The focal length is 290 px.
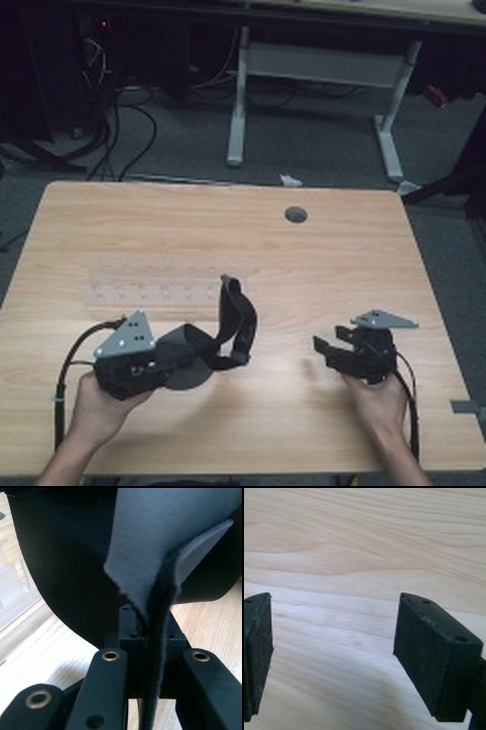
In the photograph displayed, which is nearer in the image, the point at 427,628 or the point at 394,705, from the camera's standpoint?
the point at 427,628

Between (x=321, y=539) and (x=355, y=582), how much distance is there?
38 mm

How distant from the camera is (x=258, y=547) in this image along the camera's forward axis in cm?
16.8

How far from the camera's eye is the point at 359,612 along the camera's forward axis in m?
0.15

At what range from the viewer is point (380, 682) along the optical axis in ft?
0.43

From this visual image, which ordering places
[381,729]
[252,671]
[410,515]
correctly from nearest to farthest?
[252,671]
[381,729]
[410,515]

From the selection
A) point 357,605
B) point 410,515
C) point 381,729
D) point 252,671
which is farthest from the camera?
point 410,515

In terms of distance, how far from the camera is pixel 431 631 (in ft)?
0.28

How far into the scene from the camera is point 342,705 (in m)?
0.13

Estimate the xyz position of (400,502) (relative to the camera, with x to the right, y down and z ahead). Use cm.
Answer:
(2.2, -6.9, 19.0)

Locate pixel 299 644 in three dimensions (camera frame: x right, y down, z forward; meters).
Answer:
(-0.033, 0.018, 0.139)

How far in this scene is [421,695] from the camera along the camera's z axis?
0.09 m

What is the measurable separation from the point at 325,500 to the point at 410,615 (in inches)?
5.02

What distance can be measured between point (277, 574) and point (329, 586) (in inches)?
1.25

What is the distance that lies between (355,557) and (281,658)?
0.07 m

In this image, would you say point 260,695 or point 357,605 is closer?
point 260,695

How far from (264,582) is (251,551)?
27 mm

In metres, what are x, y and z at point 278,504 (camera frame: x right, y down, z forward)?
(-0.060, -0.073, 0.189)

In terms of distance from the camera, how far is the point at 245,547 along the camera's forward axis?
16.8 cm

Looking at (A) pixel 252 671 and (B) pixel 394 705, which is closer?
(A) pixel 252 671

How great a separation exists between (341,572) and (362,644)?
0.04 metres

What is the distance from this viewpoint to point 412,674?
97 millimetres

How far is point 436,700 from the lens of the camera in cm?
8.3
